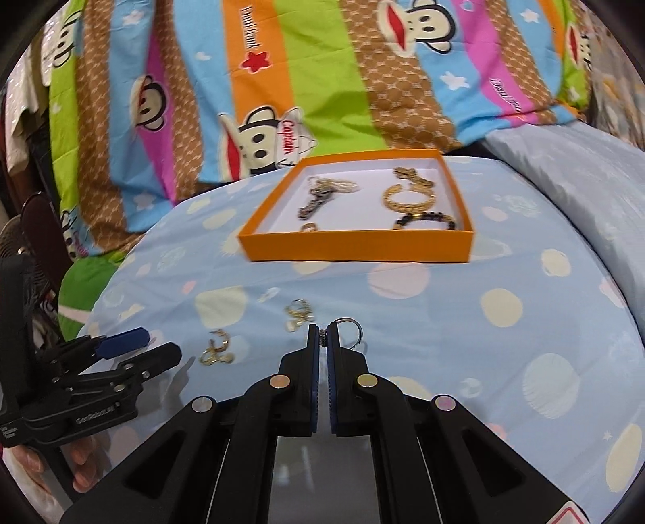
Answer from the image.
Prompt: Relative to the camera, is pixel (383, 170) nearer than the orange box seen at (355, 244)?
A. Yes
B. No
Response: B

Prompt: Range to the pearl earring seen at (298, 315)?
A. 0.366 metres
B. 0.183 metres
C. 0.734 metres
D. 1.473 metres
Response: B

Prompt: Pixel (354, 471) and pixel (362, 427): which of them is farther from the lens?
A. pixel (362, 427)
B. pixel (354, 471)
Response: B

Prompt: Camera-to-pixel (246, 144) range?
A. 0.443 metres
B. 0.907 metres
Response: A

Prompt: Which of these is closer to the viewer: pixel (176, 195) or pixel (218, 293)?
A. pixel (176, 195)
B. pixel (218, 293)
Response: B

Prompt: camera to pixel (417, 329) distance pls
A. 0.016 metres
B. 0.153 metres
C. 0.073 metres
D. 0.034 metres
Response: B

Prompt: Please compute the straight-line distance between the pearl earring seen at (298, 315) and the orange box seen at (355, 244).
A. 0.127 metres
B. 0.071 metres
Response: B

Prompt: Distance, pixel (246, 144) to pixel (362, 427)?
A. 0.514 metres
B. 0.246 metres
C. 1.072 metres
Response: A

